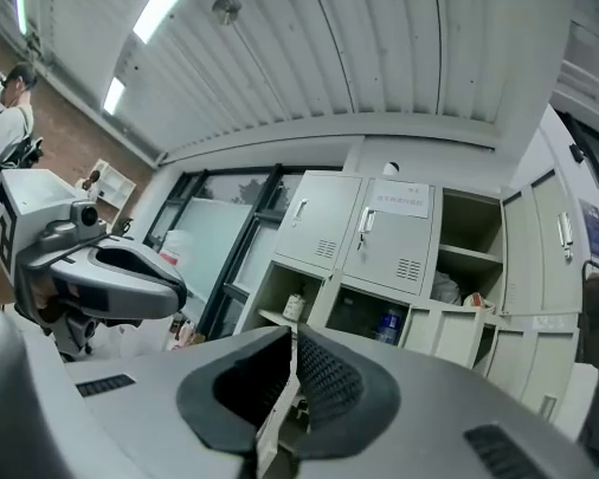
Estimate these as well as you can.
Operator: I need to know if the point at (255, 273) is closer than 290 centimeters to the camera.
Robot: Yes.
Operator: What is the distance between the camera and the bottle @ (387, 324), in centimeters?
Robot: About 55.2 centimeters.
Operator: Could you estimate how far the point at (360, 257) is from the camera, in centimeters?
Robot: About 59.5 centimeters.
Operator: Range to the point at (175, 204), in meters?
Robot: About 2.986 meters.
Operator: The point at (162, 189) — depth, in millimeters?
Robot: About 3150 millimeters.
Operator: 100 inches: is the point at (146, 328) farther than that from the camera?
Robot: No.
